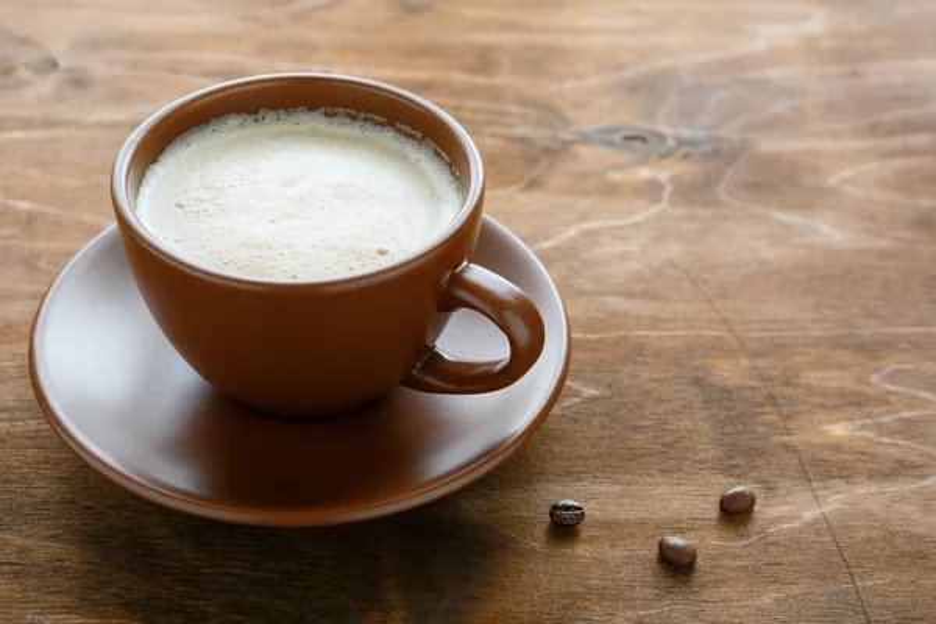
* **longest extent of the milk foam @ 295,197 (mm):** 89
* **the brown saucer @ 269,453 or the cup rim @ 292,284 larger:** brown saucer
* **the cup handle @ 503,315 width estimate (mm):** 29
